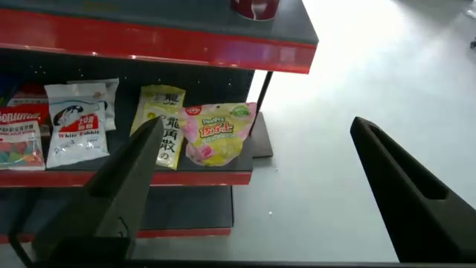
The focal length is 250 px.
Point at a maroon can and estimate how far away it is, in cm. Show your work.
Position in the image: (255, 10)
Opposite edges: (235, 10), (276, 10)
Apparent size = 276 - 235 = 41 px
Physical size ≈ 5.5 cm
Depth = focal length * physical size / apparent size = 250 * 5.5 / 41 = 33.5 cm
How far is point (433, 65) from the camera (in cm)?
196.3
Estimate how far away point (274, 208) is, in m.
1.146
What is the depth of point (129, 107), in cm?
72.4
